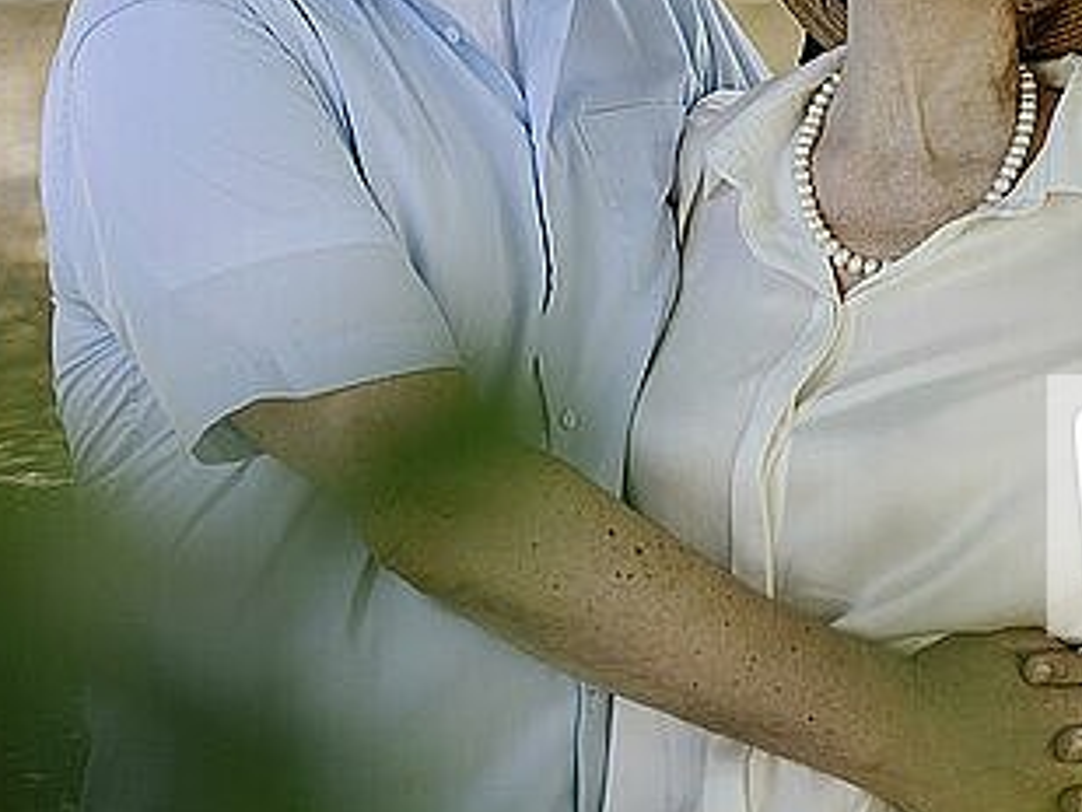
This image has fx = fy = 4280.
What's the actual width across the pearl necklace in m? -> 0.15 m.
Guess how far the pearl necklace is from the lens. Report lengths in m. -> 2.62 m.
